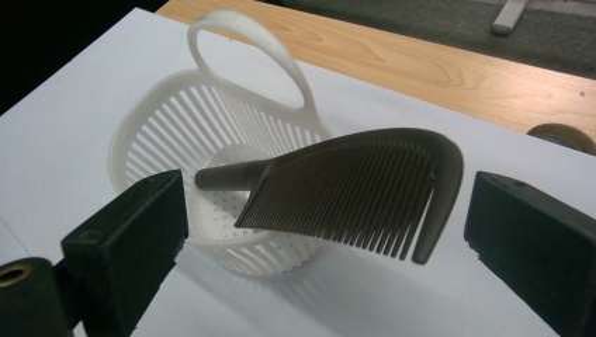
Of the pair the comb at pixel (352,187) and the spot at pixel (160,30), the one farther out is the spot at pixel (160,30).
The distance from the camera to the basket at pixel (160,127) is 21.7 cm.
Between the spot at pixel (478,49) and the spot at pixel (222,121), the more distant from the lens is the spot at pixel (478,49).
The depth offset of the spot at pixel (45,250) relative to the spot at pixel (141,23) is -16.0 cm.
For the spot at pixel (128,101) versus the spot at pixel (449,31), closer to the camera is the spot at pixel (128,101).
